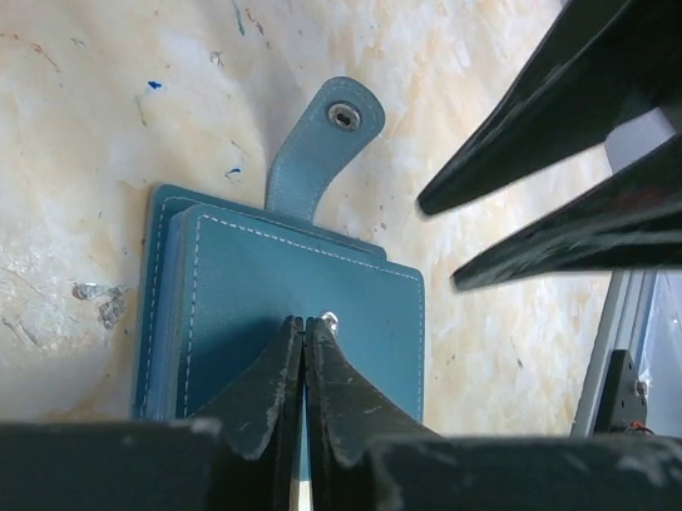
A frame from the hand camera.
| the surface at x=465, y=25 observed depth | 309 millimetres |
| the surface at x=270, y=291 range from camera | 146 millimetres |
| the surface at x=589, y=124 z distance from camera | 157 millimetres |
| viewer distance to the surface at x=321, y=258 | 162 millimetres |
| the surface at x=435, y=491 depth from viewpoint | 31 millimetres |
